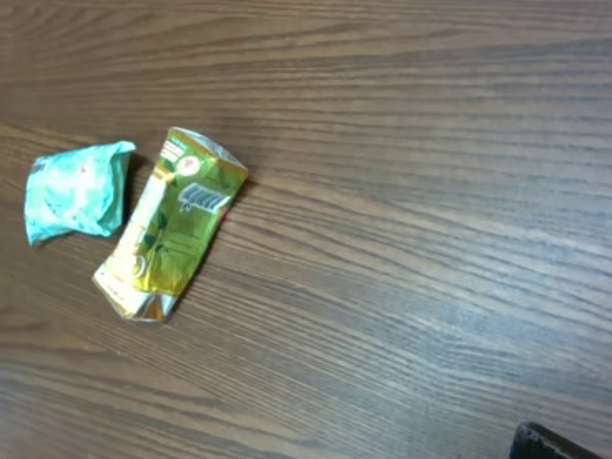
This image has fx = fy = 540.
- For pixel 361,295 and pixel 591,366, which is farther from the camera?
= pixel 361,295
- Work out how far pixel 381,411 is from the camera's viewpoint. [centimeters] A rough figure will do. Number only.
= 34
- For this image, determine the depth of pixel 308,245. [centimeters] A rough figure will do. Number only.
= 38
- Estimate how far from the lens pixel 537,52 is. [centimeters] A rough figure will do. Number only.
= 35
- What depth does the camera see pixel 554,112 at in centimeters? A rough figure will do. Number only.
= 34
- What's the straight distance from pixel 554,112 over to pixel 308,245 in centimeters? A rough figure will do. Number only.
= 17
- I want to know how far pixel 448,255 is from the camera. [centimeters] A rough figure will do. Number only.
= 34
